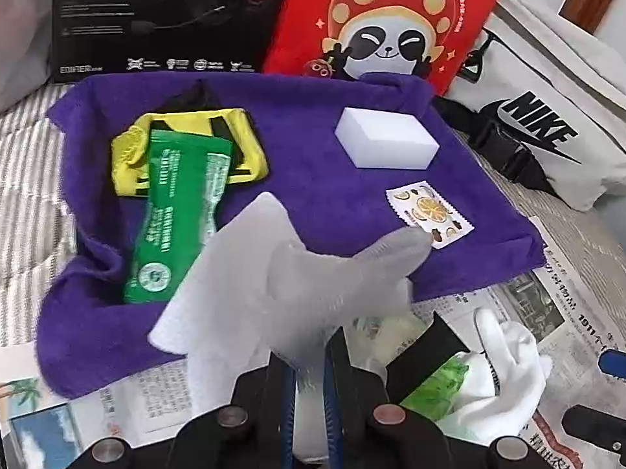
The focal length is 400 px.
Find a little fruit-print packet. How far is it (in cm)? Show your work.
Pixel: (429, 215)
Edges: (400, 187), (456, 240)
Apparent size = √((456 − 400)² + (240 − 187)²) = 77 px
Physical size ≈ 6.6 cm
Distance from the camera = focal length × physical size ÷ apparent size = 400 × 6.6 ÷ 77 = 34.3 cm
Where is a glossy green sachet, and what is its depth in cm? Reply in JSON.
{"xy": [177, 215], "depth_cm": 22.5}
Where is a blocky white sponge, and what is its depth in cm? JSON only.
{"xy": [387, 138], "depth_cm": 32.0}
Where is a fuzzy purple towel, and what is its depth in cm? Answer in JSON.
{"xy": [332, 170], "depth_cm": 32.0}
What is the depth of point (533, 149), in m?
0.428
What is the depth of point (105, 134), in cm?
25.0
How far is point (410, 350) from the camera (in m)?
0.211
